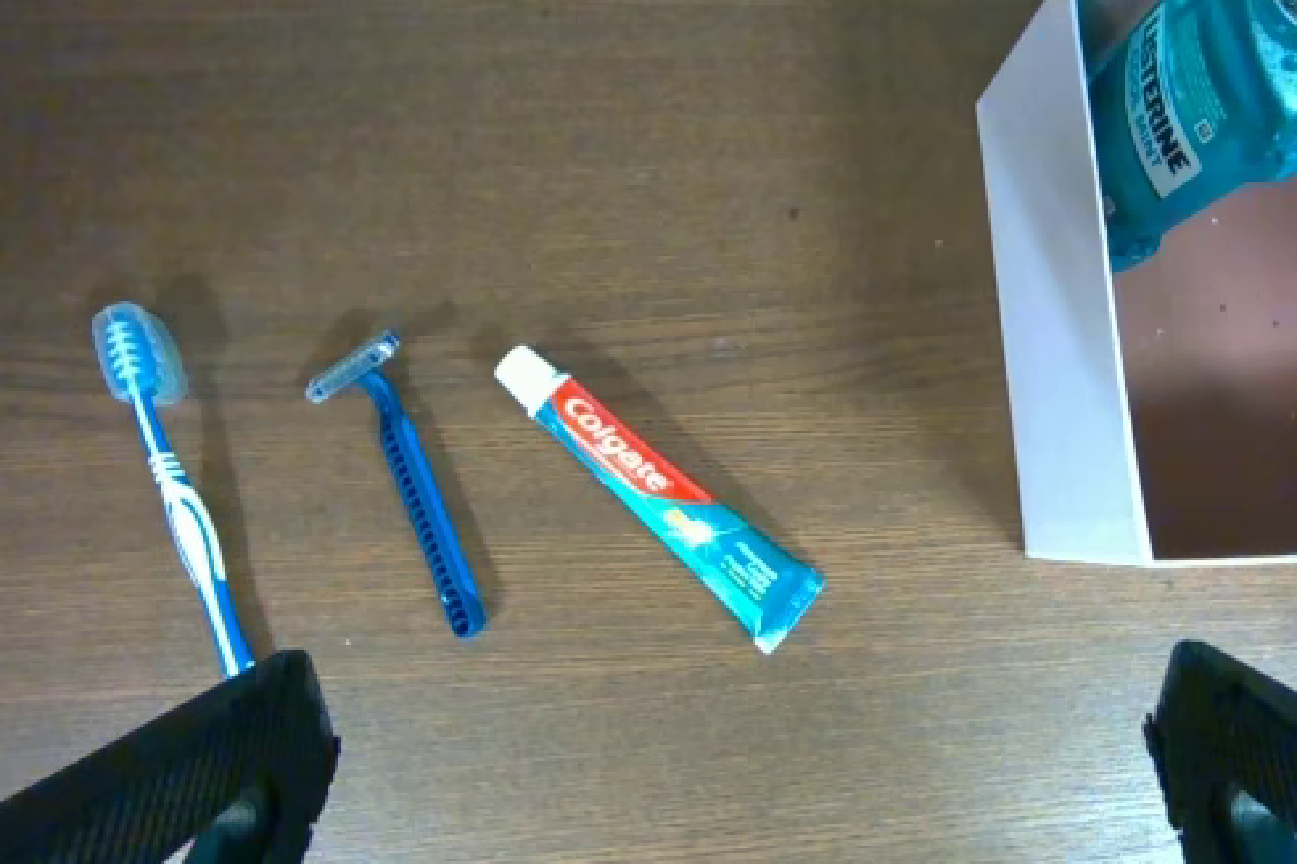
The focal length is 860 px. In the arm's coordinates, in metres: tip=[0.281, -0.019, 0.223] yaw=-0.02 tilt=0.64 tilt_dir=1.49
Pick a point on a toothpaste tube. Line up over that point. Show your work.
Toothpaste tube: pixel (756, 577)
Where the gripper would land: (720, 596)
Offset right in the picture ~ 0.013 m
Offset up in the picture ~ 0.007 m
Picture right, in the arm's axes = (cos(yaw), sin(yaw)) = (cos(-0.02), sin(-0.02)) = (1.000, -0.020)
Picture up, in the arm's axes = (-sin(yaw), cos(yaw)) = (0.020, 1.000)
Move = offset right * picture right + offset up * picture up = 0.013 * (1.000, -0.020) + 0.007 * (0.020, 1.000) = (0.013, 0.007) m
New position = tip + move = (0.281, -0.019) + (0.013, 0.007) = (0.294, -0.012) m
Distance to move = sqrt(0.013**2 + 0.007**2) = 0.015 m
Already lined up (within 0.02 m)? 0.015 < 0.02, so yes
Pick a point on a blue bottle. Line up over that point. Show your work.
Blue bottle: pixel (1226, 85)
Where the gripper would land: (720, 596)
Offset right in the picture ~ 0.137 m
Offset up in the picture ~ 0.143 m
Picture right, in the arm's axes = (cos(yaw), sin(yaw)) = (cos(-0.02), sin(-0.02)) = (1.000, -0.020)
Picture up, in the arm's axes = (-sin(yaw), cos(yaw)) = (0.020, 1.000)
Move = offset right * picture right + offset up * picture up = 0.137 * (1.000, -0.020) + 0.143 * (0.020, 1.000) = (0.140, 0.140) m
New position = tip + move = (0.281, -0.019) + (0.140, 0.140) = (0.421, 0.121) m
Distance to move = sqrt(0.140**2 + 0.140**2) = 0.198 m
Already lined up (within 0.02 m)? 0.198 >= 0.02, so no
